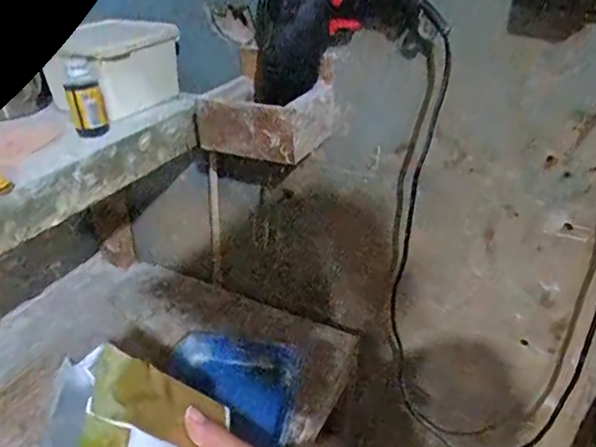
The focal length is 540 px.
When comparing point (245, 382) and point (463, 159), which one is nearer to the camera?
point (463, 159)

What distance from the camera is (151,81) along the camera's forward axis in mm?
728

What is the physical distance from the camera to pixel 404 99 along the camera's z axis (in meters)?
0.68

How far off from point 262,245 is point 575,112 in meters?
0.49

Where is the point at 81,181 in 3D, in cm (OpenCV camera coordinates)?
(-22.8, -4.5, 56.7)

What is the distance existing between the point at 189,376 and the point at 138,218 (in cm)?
31.0

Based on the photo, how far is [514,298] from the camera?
696 mm

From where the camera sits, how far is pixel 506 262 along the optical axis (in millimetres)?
679

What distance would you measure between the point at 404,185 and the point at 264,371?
317 mm

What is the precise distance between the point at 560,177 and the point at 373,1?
290 millimetres

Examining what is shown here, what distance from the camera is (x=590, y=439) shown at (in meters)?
0.75

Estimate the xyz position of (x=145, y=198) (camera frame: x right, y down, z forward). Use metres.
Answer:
(-0.261, -0.043, 0.922)

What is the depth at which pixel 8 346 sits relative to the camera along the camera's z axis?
0.80 m

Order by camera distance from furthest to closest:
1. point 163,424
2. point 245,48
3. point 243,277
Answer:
point 243,277
point 245,48
point 163,424

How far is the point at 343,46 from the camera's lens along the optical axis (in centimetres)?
64.3

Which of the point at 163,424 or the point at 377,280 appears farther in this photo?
the point at 377,280

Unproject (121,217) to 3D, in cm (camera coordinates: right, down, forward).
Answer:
(-30.9, -1.0, 94.3)

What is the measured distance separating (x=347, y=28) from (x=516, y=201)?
0.947 feet

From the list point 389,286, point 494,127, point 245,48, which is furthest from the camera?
point 389,286

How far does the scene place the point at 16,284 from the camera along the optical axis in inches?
34.93

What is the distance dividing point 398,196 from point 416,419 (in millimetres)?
391

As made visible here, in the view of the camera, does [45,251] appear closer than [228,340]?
No

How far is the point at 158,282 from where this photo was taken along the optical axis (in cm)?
91.5
